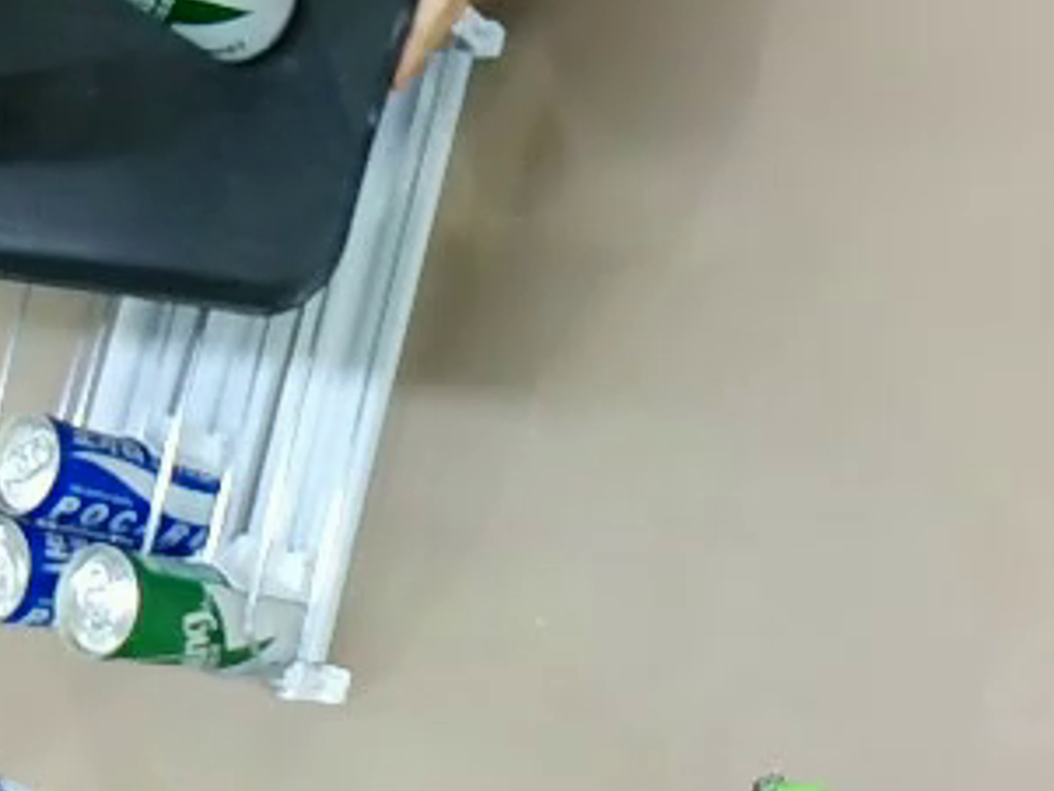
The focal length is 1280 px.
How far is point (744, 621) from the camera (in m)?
0.551
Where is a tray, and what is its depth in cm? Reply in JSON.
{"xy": [138, 166], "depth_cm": 58.9}
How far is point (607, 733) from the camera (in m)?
0.571
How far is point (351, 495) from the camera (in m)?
0.664
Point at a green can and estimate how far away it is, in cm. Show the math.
Position in the image: (138, 610)
Edges: (169, 662), (187, 562)
Span in the image = √((187 − 169)² + (662 − 562)²) = 102 px
Physical span ≈ 4.7 cm
Distance = focal length × physical span / span in the image = 1280 × 4.7 / 102 = 59.0 cm
